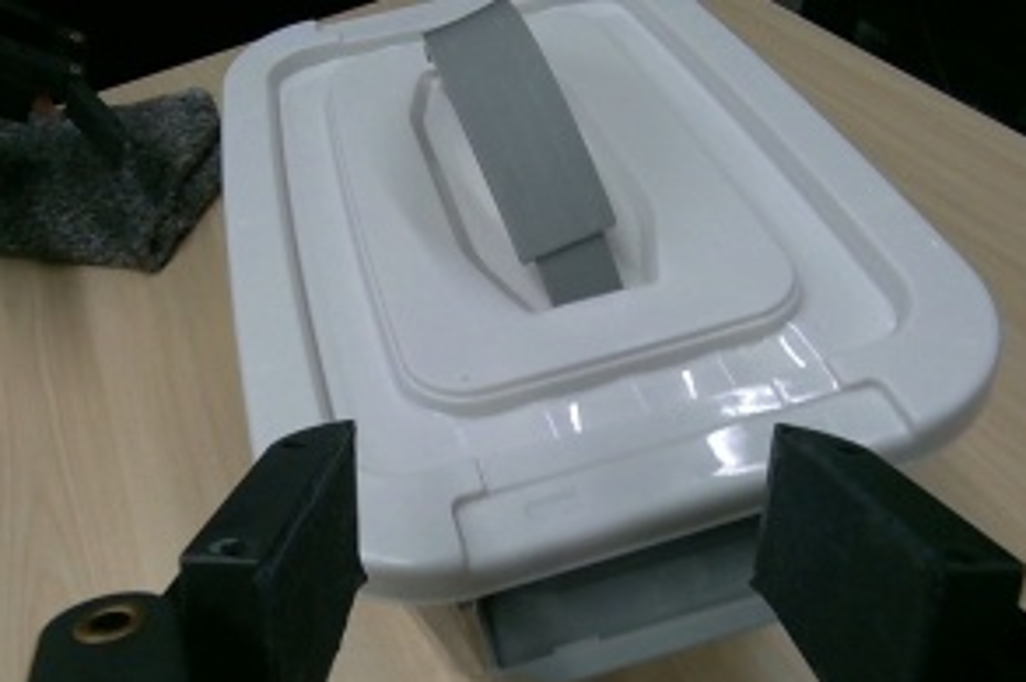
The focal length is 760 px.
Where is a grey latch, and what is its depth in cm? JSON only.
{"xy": [628, 613], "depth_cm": 15.7}
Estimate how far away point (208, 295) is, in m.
0.40
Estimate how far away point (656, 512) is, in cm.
14.7
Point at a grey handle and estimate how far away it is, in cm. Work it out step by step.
Location: (527, 148)
Opposite edges: (485, 176), (578, 135)
Size in pixels = √((578 − 485)² + (176 − 135)²) = 102 px
Real size ≈ 2.4 cm
Distance = focal length × real size / size in pixels = 760 × 2.4 / 102 = 17.9 cm
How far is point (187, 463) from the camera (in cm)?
33.4
